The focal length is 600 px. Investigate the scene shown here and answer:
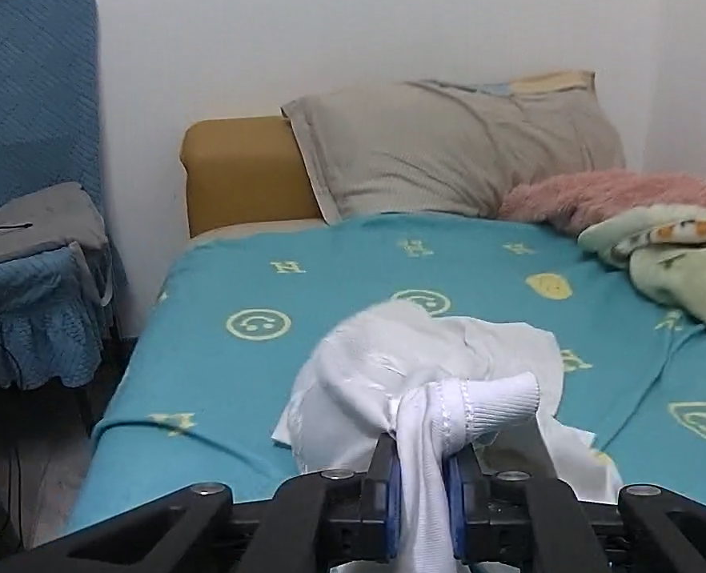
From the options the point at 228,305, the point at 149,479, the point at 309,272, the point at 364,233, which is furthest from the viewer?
the point at 364,233

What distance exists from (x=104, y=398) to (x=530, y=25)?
1204mm

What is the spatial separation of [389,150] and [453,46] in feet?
1.159

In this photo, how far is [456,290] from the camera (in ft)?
2.545

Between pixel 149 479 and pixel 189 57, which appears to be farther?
pixel 189 57

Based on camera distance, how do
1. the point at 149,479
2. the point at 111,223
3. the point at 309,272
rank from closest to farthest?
1. the point at 149,479
2. the point at 309,272
3. the point at 111,223

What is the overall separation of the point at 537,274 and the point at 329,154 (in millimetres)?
448

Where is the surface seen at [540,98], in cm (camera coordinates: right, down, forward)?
(37.6, -38.9, 114.8)

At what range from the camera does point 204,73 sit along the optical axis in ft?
3.867

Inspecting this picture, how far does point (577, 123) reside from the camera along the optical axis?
113.8 centimetres

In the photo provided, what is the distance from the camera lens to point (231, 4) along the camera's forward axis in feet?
3.735

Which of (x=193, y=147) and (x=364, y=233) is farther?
(x=193, y=147)

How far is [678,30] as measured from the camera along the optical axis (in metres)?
1.165

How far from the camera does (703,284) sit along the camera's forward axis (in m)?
0.663

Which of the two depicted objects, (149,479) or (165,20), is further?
(165,20)

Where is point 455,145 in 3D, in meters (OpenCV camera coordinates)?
(0.185, -0.260, 1.071)

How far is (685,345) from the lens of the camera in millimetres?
637

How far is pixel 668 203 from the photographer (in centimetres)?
79.6

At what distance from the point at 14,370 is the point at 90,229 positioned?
28.6 cm

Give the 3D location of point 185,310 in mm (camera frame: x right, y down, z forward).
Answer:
(-212, 29, 736)

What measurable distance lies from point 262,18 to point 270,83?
0.466 feet

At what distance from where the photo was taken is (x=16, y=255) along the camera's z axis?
2.863 ft

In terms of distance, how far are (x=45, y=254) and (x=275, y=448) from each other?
64.0cm
